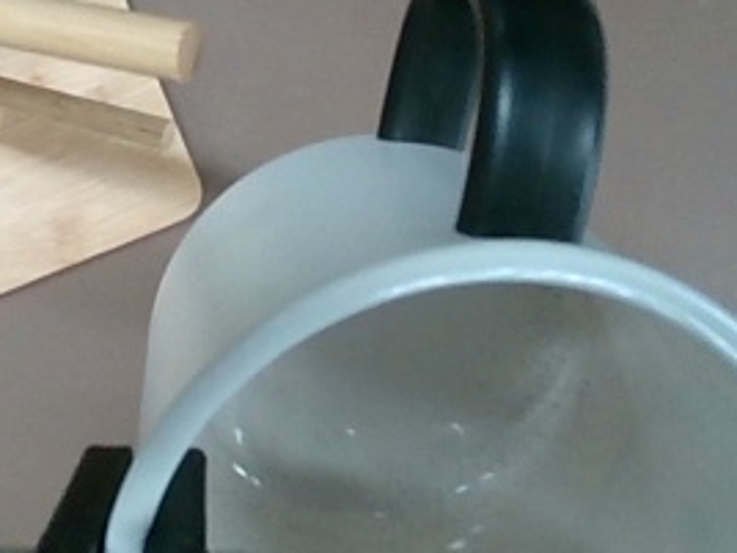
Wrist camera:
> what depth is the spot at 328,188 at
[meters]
0.155 meters
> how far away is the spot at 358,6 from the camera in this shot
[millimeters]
495 millimeters
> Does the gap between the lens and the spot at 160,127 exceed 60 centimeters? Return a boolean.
false
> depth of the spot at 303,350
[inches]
8.1 inches
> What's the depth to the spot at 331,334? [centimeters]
20.4 centimeters
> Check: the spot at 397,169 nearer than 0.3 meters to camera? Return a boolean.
true
